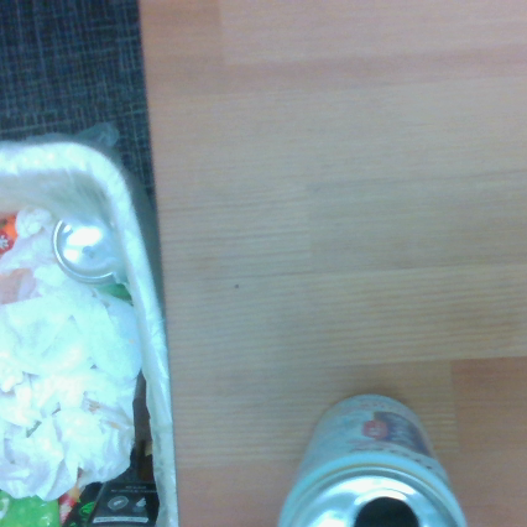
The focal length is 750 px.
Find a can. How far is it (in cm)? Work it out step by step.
Pixel: (371, 507)
Opposite edges: (290, 494), (453, 494)
Size in pixels = 453 - 290 = 163 px
Real size ≈ 4.4 cm
Distance = focal length * real size / size in pixels = 750 * 4.4 / 163 = 20.2 cm
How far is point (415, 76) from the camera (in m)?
0.339
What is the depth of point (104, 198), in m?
0.404
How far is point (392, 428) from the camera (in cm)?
25.2
